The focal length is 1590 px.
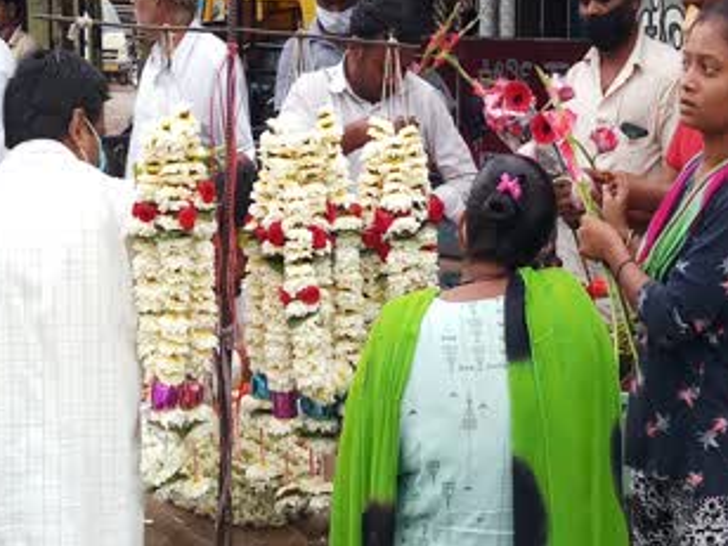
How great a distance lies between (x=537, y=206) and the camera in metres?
2.89

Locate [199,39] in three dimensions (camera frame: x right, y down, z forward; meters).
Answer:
(-0.54, -0.77, 5.27)

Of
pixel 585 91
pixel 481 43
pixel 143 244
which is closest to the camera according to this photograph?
pixel 143 244

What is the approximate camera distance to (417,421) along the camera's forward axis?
2.82 meters

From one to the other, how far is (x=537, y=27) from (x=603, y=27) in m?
10.7

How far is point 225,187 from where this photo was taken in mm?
3556

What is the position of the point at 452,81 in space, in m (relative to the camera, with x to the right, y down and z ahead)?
(0.46, -1.00, 8.28)

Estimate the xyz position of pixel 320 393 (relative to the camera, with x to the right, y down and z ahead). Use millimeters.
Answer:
(-97, 270, 3585)

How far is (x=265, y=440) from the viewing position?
364 centimetres

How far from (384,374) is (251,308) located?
0.89 metres

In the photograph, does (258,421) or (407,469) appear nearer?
(407,469)

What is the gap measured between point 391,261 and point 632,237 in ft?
2.14

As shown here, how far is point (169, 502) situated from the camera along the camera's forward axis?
3.68 metres

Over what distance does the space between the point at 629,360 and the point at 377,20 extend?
1.57 metres

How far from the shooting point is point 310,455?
3678 mm

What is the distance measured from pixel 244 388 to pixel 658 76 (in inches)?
55.2

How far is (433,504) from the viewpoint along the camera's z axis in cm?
285

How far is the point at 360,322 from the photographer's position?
3643 mm

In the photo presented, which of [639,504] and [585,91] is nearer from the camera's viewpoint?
[639,504]

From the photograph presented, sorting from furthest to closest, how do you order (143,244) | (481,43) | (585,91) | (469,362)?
(481,43) → (585,91) → (143,244) → (469,362)

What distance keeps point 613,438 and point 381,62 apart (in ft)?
7.65

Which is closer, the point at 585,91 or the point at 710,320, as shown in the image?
the point at 710,320

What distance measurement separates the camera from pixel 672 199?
11.5 ft
